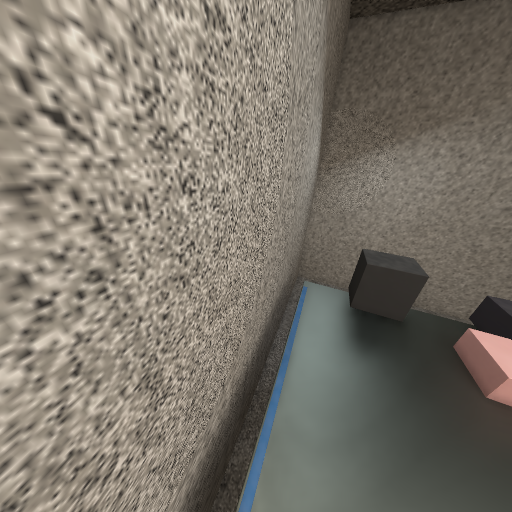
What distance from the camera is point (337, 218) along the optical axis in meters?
2.19

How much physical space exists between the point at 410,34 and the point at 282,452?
272.6 centimetres

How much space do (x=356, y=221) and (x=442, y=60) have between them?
53.66 inches

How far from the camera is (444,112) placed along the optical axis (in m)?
1.54

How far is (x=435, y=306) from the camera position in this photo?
7.151 ft

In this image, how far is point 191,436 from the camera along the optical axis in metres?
0.46

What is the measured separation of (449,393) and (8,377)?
1.08 m

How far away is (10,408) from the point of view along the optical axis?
0.457 ft

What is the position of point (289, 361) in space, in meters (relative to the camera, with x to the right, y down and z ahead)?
(0.131, 0.412, 0.713)

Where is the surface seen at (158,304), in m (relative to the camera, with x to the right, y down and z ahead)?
(-0.137, 0.068, 0.257)

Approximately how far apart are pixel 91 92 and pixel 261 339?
1139mm

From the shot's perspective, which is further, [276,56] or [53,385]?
[276,56]

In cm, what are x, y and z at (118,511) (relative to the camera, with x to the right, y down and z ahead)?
(-20.8, 38.6, 27.6)

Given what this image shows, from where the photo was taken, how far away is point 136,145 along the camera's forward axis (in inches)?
7.14

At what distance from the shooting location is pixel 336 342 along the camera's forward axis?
804 millimetres

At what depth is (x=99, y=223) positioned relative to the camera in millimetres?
167

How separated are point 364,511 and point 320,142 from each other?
1988 mm

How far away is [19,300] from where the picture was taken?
0.13 m

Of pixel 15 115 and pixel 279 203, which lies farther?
pixel 279 203

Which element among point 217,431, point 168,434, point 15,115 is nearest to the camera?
point 15,115

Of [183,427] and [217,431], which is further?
[217,431]

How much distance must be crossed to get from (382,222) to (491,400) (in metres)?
1.75

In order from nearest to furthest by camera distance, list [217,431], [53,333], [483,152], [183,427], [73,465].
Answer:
[53,333], [73,465], [183,427], [217,431], [483,152]
